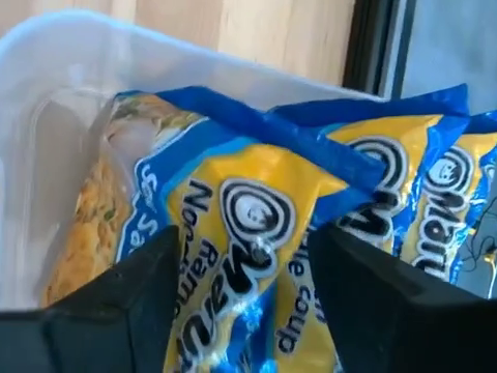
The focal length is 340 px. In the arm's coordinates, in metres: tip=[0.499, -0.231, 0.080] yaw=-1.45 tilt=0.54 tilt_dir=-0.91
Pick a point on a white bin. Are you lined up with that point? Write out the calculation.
White bin: at (75, 57)
Going straight down, the gripper lands at: (163, 210)
Gap right in the picture: about -0.042 m
Gap up in the picture: about 0.073 m
Picture right, in the arm's axes = (cos(yaw), sin(yaw)) = (cos(-1.45), sin(-1.45)) = (0.121, -0.993)
Picture up, in the arm's axes = (-sin(yaw), cos(yaw)) = (0.993, 0.121)
Move = gap right * picture right + gap up * picture up = -0.042 * (0.121, -0.993) + 0.073 * (0.993, 0.121) = (0.067, 0.051) m
New position = tip + move = (0.499, -0.231) + (0.067, 0.051) = (0.566, -0.180) m
Distance to move = sqrt(0.067^2 + 0.051^2) = 0.084 m
Lined up (within 0.02 m)? 0.084 >= 0.02, so no
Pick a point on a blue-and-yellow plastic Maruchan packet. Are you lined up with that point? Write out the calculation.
Blue-and-yellow plastic Maruchan packet: at (459, 177)
Going straight down, the gripper lands at: (163, 210)
Gap right in the picture: about 0.081 m
Gap up in the picture: about 0.020 m
Picture right, in the arm's axes = (cos(yaw), sin(yaw)) = (cos(-1.45), sin(-1.45)) = (0.121, -0.993)
Picture up, in the arm's axes = (-sin(yaw), cos(yaw)) = (0.993, 0.121)
Move = gap right * picture right + gap up * picture up = 0.081 * (0.121, -0.993) + 0.020 * (0.993, 0.121) = (0.030, -0.078) m
New position = tip + move = (0.499, -0.231) + (0.030, -0.078) = (0.529, -0.309) m
Distance to move = sqrt(0.030^2 + (-0.078)^2) = 0.084 m
Lined up (within 0.02 m)? 0.084 >= 0.02, so no
